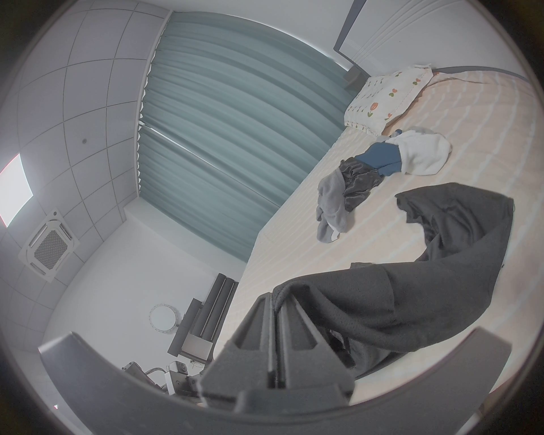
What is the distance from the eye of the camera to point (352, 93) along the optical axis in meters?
1.015

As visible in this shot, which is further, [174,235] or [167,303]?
[174,235]

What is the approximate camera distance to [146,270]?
211.4cm

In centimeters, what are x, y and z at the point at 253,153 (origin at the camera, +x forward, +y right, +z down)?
(159.4, -20.6, -73.0)

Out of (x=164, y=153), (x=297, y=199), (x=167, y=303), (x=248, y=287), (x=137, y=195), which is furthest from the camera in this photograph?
(x=137, y=195)

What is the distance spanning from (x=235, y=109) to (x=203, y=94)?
44.5 cm

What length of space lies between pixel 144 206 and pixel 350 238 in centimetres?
356.2

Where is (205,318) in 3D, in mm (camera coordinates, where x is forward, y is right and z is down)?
(1970, -1077, 1645)

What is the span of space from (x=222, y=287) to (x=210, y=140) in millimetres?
2408

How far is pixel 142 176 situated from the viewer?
2149 millimetres

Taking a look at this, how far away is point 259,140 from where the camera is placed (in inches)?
58.49

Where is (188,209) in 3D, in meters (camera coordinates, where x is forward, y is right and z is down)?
(2.384, -1.468, -0.134)

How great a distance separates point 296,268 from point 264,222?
1.605 meters

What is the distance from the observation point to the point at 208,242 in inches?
111.38

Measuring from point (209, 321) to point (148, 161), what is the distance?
9.317ft

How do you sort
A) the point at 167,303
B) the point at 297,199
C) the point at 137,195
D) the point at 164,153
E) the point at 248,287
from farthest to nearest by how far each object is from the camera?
the point at 137,195
the point at 167,303
the point at 164,153
the point at 297,199
the point at 248,287

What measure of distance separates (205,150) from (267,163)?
0.812m

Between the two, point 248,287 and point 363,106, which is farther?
point 248,287

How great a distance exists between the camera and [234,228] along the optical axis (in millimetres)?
2425

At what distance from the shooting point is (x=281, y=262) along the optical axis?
0.779 meters

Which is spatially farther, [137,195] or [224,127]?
[137,195]

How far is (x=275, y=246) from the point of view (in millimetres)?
1015

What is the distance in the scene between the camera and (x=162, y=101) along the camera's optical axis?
4.253 ft
